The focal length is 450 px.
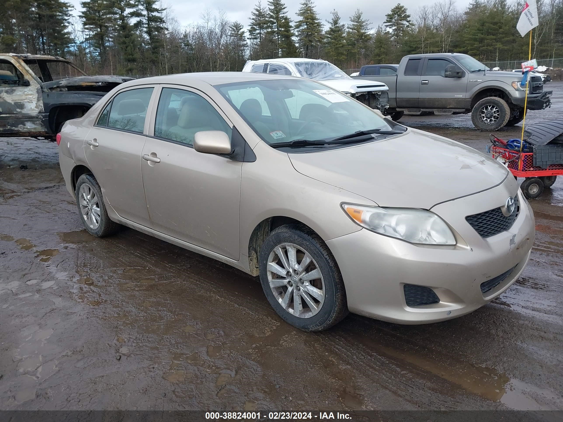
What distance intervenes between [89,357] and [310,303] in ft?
4.80

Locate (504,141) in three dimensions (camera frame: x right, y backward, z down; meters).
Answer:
(4.05, -8.24, -1.27)

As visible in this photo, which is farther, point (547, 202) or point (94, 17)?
point (94, 17)

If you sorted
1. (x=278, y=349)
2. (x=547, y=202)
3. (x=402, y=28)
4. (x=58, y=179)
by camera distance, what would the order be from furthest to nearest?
(x=402, y=28)
(x=58, y=179)
(x=547, y=202)
(x=278, y=349)

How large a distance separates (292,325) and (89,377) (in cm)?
131

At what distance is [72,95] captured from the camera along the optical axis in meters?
8.67

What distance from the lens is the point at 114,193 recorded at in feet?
14.6

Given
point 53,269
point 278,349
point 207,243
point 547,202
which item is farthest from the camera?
point 547,202

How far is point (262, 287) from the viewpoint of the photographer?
11.8 feet

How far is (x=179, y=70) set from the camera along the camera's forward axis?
45.0 meters

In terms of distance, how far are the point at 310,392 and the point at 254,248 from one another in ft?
3.81

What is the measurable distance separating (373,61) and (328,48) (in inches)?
260

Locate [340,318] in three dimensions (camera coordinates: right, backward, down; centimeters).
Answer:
(38, -291, 69)

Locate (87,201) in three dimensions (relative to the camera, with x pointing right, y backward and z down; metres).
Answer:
(-2.13, -4.98, -0.10)

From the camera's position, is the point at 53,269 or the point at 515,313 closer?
the point at 515,313

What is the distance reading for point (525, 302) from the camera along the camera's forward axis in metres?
3.35

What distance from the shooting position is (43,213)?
19.9ft

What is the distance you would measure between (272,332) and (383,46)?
53749 mm

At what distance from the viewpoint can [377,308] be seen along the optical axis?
2705 mm

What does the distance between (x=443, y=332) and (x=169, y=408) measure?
182cm

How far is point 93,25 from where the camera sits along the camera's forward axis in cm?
4772

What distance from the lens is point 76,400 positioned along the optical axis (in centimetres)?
253

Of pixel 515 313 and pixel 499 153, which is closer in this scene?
pixel 515 313
